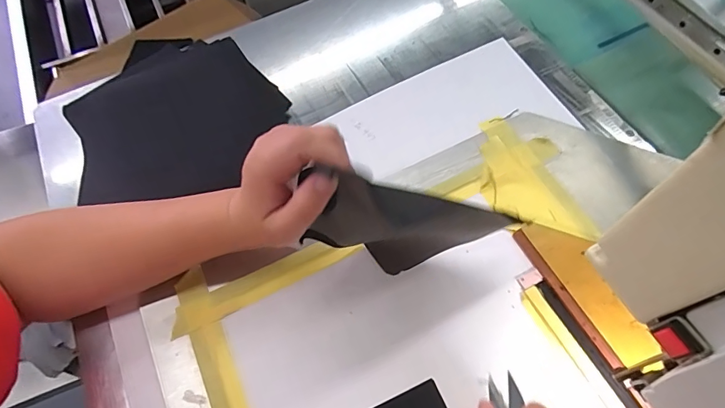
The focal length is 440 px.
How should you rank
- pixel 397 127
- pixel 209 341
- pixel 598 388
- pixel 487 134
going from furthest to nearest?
pixel 397 127 > pixel 487 134 > pixel 209 341 > pixel 598 388

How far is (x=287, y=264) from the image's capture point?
370mm

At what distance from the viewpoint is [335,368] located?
13.02 inches

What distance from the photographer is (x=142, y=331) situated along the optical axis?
0.349 m

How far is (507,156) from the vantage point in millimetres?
403

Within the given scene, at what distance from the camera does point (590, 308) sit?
13.21 inches

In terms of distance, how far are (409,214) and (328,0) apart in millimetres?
346

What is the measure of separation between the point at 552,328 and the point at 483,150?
0.535 ft

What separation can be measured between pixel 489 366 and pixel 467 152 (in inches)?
7.31

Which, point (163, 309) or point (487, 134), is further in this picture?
point (487, 134)

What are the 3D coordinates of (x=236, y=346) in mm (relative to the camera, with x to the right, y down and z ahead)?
(-97, 109, 341)

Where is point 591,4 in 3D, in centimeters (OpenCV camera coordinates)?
(26.0, -22.7, 50.4)

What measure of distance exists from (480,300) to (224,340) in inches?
7.93

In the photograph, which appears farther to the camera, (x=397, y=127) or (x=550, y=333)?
(x=397, y=127)

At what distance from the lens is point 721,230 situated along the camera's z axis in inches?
6.08

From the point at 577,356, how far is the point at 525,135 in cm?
19.5

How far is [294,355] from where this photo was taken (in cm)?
33.6

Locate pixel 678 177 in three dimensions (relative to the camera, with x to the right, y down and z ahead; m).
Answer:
(0.113, -0.009, 0.158)

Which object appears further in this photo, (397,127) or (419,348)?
(397,127)

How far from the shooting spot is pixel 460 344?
332 millimetres

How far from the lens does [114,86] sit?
467mm

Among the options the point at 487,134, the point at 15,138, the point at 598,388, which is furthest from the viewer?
the point at 15,138

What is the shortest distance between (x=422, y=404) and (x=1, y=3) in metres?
1.760
